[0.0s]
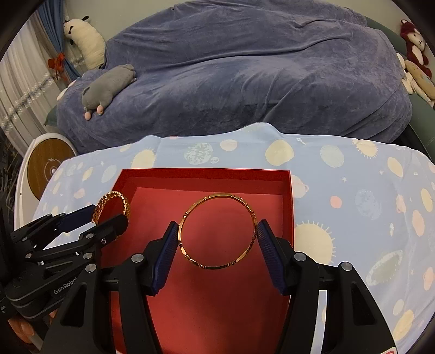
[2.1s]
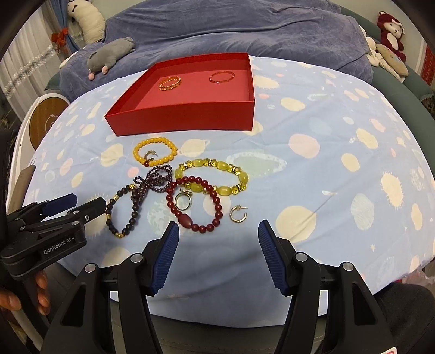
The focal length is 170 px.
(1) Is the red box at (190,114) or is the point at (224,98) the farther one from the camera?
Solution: The point at (224,98)
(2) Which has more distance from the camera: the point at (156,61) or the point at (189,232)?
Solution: The point at (156,61)
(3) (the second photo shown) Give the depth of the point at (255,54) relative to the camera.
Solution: About 26.8 in
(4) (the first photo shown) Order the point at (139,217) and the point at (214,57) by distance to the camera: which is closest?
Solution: The point at (139,217)
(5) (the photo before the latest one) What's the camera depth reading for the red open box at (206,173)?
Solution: About 8.1 in
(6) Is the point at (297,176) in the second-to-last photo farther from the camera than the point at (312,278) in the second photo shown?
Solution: Yep
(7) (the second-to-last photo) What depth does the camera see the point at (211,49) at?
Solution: About 30.3 in
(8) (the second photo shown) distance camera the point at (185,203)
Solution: About 7.3 in
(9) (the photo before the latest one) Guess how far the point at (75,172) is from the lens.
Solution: About 14.5 in
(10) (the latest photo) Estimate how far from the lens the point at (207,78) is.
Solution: About 13.1 in
